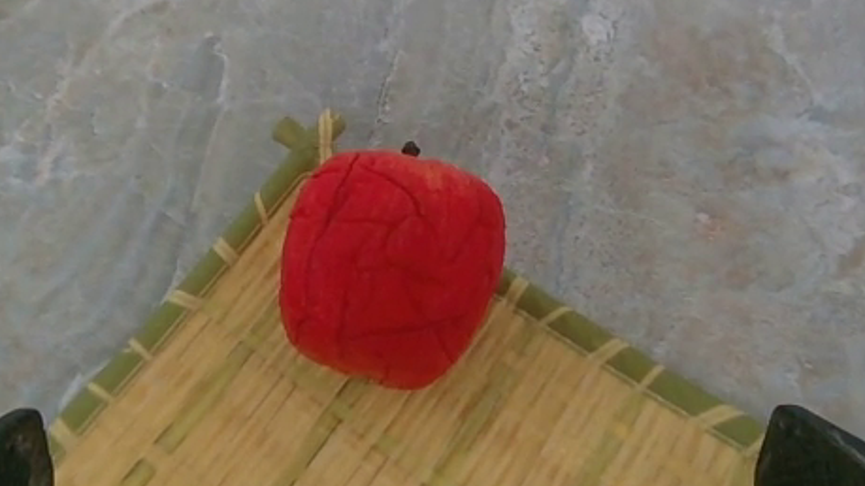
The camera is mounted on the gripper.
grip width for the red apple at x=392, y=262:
5.4 cm
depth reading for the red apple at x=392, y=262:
17.6 cm
